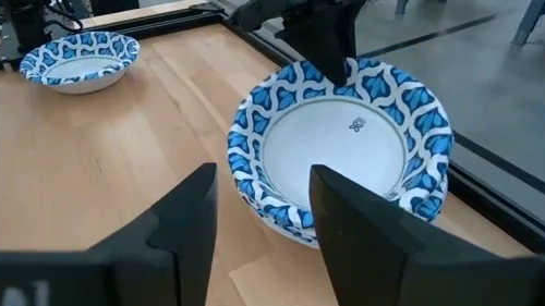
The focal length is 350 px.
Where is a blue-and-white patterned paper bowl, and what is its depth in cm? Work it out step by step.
Location: (77, 64)
Endpoints: (21, 62), (132, 62)
Apparent size = 132 - 21 = 111 px
True size ≈ 17.7 cm
Depth = focal length · true size / apparent size = 350 · 17.7 / 111 = 55.8 cm
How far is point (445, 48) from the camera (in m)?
2.53
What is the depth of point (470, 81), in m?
2.16
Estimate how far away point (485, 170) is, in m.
1.54
